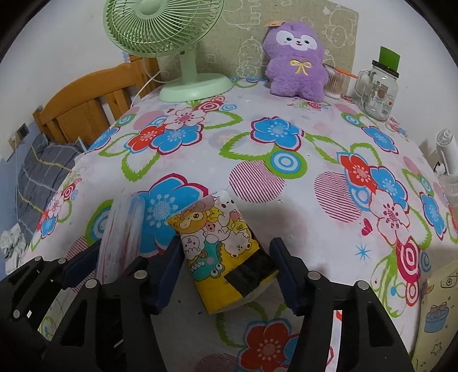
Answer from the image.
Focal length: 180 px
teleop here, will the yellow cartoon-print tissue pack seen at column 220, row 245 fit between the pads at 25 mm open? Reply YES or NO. NO.
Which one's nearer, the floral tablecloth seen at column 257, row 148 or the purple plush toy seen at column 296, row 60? floral tablecloth
